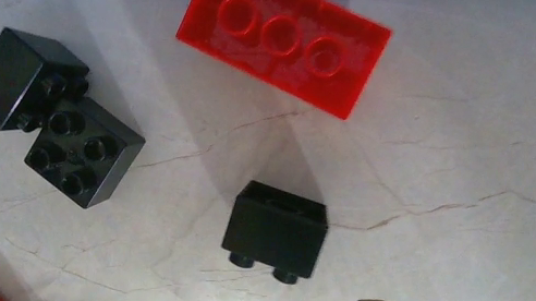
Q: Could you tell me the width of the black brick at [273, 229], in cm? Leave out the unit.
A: 3.1
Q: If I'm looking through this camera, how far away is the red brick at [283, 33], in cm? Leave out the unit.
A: 14.2
